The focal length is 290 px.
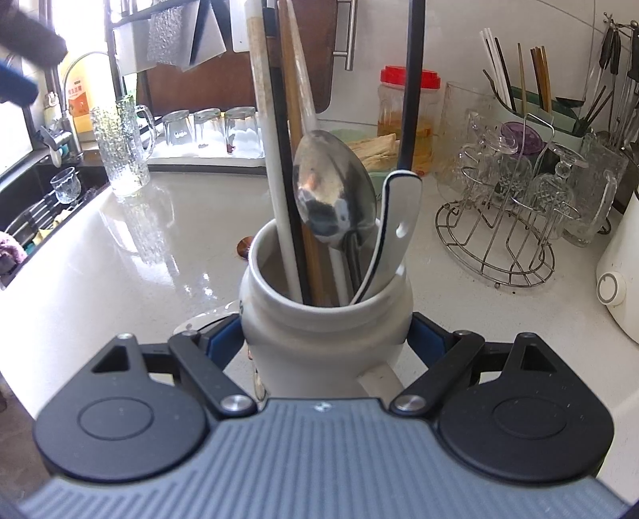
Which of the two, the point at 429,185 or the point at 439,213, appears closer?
the point at 439,213

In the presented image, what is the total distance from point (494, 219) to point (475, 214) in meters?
0.028

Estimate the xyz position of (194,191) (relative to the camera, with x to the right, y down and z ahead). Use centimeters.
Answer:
(-19.5, -8.1, 41.0)

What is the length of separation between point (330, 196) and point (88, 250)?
0.386m

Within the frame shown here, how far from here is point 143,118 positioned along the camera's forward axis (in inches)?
16.61

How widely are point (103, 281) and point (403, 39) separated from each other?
1.819ft

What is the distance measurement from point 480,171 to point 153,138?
20.78 inches

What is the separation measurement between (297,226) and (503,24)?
0.518 meters

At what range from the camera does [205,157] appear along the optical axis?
46.5cm

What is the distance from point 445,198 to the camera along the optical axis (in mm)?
399

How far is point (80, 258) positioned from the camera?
29.2 centimetres

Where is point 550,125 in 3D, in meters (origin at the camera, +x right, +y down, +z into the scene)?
(0.329, -0.173, 0.306)

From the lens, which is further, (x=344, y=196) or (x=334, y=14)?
(x=334, y=14)

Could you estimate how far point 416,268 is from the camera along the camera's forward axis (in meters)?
0.294

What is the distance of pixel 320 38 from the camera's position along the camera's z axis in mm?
377

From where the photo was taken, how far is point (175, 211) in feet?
1.214

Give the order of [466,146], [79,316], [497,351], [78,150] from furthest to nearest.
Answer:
1. [78,150]
2. [466,146]
3. [79,316]
4. [497,351]

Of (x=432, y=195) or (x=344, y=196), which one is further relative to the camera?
(x=432, y=195)

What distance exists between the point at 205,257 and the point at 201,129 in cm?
28.2

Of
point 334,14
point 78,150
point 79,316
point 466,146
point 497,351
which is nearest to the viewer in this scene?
point 497,351

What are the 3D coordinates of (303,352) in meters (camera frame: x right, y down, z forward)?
(-0.007, 0.036, 0.094)

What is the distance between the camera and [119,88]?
37.2 cm

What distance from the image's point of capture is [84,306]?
0.238 metres
